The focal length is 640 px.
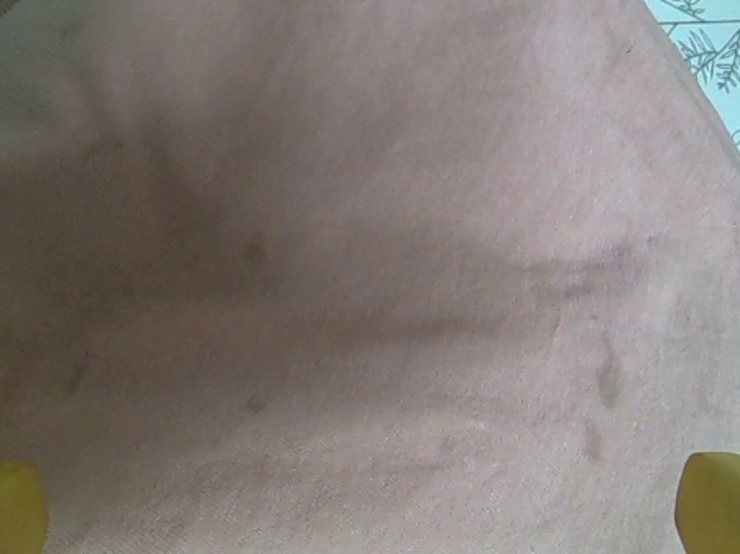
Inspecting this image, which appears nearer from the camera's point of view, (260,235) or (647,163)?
(260,235)

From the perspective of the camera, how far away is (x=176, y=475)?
116mm

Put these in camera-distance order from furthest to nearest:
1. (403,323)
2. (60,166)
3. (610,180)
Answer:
1. (610,180)
2. (403,323)
3. (60,166)

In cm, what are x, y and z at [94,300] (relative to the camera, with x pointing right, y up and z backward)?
(-5.2, -0.4, -11.8)

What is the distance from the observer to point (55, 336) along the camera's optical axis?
0.115 metres

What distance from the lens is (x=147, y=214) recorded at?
0.123 meters

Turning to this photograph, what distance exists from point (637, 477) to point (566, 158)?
3.27 inches

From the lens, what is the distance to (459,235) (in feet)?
0.494

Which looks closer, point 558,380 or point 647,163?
point 558,380

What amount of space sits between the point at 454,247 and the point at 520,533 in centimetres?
6.7

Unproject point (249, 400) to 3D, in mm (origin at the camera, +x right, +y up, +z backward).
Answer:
(-24, -24, -125)

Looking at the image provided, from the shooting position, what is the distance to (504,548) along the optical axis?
147mm

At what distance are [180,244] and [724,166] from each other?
0.163 metres

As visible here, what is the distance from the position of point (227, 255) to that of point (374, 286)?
0.106 feet

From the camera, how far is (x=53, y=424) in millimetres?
112

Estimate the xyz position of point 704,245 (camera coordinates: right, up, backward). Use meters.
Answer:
(0.097, 0.009, -0.188)

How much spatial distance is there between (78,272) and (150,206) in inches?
0.72

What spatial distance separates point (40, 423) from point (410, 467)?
0.073m

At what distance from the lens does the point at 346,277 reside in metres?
0.139

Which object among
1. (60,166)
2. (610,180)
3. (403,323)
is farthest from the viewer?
(610,180)

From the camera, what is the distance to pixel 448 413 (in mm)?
142

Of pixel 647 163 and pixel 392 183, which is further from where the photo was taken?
pixel 647 163

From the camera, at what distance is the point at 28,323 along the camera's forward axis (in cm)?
11.2
